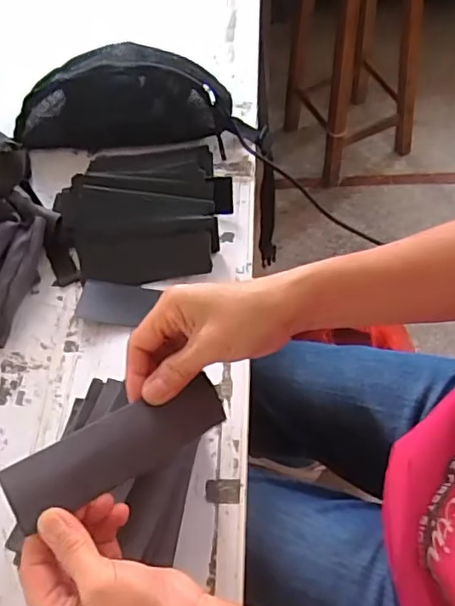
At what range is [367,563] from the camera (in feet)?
1.727

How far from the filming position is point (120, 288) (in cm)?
64.7

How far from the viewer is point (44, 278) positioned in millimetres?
663

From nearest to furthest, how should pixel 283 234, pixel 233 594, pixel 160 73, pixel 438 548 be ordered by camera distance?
pixel 438 548
pixel 233 594
pixel 160 73
pixel 283 234

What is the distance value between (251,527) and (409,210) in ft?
4.364

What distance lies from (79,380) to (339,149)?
1.292 m

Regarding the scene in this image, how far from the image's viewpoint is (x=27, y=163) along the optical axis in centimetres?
71.2

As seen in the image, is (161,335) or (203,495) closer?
(161,335)

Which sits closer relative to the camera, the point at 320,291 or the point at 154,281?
the point at 320,291

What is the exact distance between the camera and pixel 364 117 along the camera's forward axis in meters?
1.684

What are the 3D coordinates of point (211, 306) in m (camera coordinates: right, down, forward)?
(-0.010, 0.002, 0.387)

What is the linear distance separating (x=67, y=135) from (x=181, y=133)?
15.1 cm

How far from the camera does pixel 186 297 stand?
393 millimetres

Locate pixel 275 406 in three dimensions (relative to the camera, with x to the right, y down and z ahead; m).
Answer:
(0.057, 0.121, 0.653)

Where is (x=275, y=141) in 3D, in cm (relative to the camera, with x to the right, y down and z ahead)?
(14.5, -48.3, 168.5)

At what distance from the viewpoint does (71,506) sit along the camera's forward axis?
367 mm

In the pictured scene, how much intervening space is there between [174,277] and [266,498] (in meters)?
0.262

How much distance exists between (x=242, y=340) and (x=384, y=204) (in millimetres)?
1405

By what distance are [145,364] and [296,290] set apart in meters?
0.119

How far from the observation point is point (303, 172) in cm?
170.1

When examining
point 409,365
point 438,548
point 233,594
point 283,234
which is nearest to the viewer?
point 438,548

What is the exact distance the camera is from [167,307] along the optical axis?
0.394 meters

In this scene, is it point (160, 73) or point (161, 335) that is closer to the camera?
point (161, 335)
